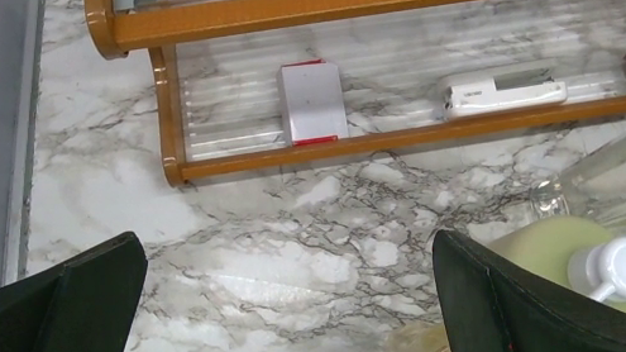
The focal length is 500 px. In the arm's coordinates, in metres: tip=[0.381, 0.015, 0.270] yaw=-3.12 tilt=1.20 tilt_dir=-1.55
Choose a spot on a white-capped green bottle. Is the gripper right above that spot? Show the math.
White-capped green bottle: pixel (592, 262)
Going straight down, the gripper lands at: (301, 308)
Gap right in the image ≈ 0.146 m
Gap up in the image ≈ 0.009 m
Image right, in the arm's axes = (cos(yaw), sin(yaw)) = (cos(-3.12), sin(-3.12)) = (-1.000, -0.022)
Image up, in the arm's axes = (-sin(yaw), cos(yaw)) = (0.022, -1.000)
Move = gap right * image right + gap up * image up = 0.146 * (-1.000, -0.022) + 0.009 * (0.022, -1.000) = (-0.146, -0.012) m
Target = tip + move = (0.381, 0.015) + (-0.146, -0.012) = (0.235, 0.003) m
Distance to move = sqrt((-0.146)^2 + (-0.012)^2) = 0.146 m
Lined up (within 0.02 m)? 0.146 >= 0.02, so no
